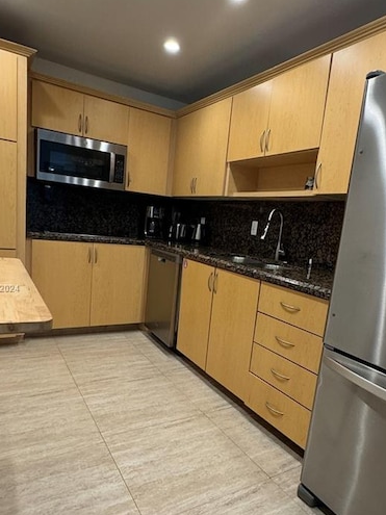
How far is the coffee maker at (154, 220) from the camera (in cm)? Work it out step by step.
Edge pixels: (155, 206), (152, 239)
Actual size ≈ 36.1 cm
Apparent size = √((155 - 152)² + (239 - 206)²) = 33 px
Focal length ≈ 360 px
Distance from the camera = focal length × actual size / apparent size = 360 × 36.1 / 33 = 393.8 cm
